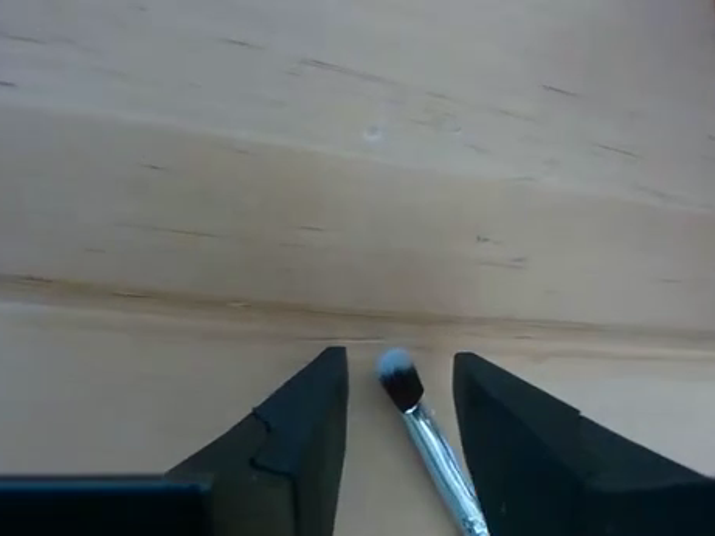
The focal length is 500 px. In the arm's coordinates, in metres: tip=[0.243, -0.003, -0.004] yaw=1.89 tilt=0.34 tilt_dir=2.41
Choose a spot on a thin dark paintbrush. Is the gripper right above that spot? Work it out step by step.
Thin dark paintbrush: pixel (421, 442)
Spot straight below the gripper: (401, 371)
Gap right in the image ≈ 0.004 m
Gap up in the image ≈ -0.015 m
Image right, in the arm's axes = (cos(yaw), sin(yaw)) = (cos(1.89), sin(1.89)) = (-0.314, 0.949)
Image up, in the arm's axes = (-sin(yaw), cos(yaw)) = (-0.949, -0.314)
Move = gap right · image right + gap up · image up = 0.004 · (-0.314, 0.949) + (-0.015) · (-0.949, -0.314) = (0.013, 0.009) m
Target = tip + move = (0.243, -0.003) + (0.013, 0.009) = (0.256, 0.006) m
Distance to move = √(0.013² + 0.009²) = 0.016 m
Lined up (within 0.02 m)? 0.016 < 0.02, so yes
